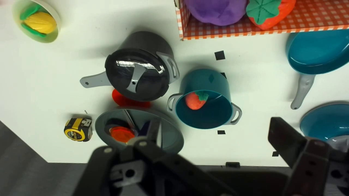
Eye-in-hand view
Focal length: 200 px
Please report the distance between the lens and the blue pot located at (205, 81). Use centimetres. 38.2 centimetres
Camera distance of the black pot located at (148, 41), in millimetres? 341 millimetres
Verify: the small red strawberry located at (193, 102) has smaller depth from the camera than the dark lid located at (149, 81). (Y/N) N
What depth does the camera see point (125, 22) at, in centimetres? 37.6 centimetres
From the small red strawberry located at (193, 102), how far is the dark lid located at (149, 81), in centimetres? 11.9 centimetres
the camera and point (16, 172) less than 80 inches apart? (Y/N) Y
